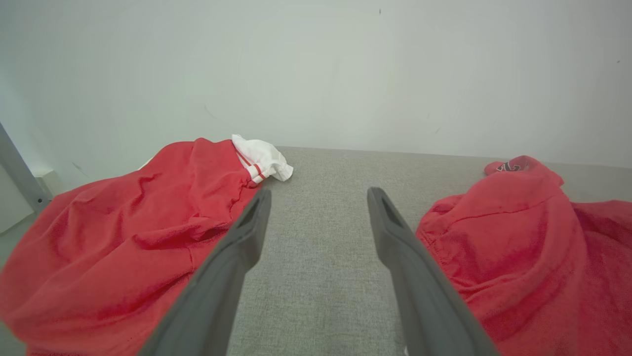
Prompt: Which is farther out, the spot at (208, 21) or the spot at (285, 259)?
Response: spot at (208, 21)

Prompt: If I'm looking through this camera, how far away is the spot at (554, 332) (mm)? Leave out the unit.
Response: 153

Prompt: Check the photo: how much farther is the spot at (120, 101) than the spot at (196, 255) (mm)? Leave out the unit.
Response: 414

